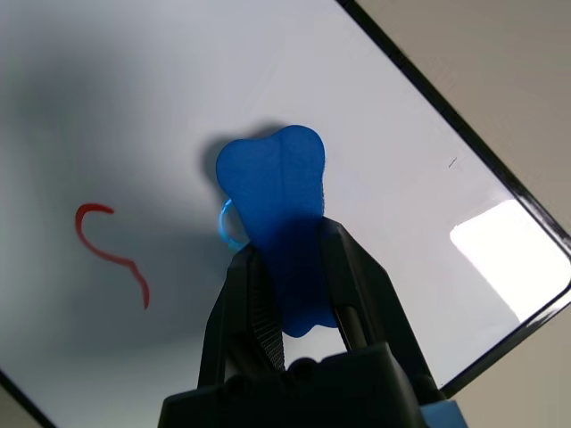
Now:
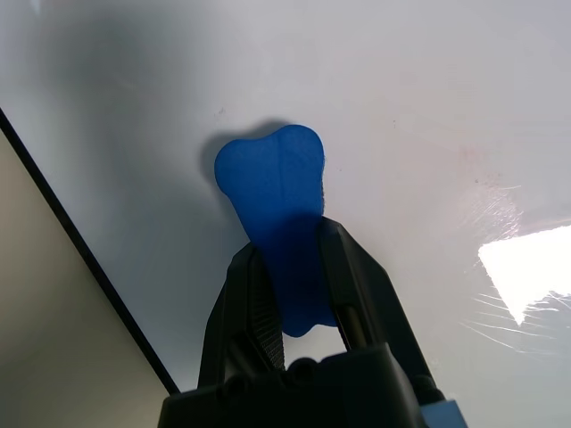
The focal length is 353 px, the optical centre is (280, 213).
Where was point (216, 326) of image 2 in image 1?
on the gripper
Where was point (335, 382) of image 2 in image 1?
on the gripper
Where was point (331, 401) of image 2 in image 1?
on the gripper
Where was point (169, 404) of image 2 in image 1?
on the gripper
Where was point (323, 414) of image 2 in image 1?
on the gripper
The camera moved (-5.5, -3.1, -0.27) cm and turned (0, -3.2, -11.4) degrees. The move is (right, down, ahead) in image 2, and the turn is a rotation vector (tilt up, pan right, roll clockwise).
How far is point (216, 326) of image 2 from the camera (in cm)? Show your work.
Match in image 1: it moves with the camera, so can't triangulate
Estimated depth: about 9.7 cm
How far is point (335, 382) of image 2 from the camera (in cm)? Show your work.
Match in image 1: it moves with the camera, so can't triangulate
Estimated depth: about 6.2 cm
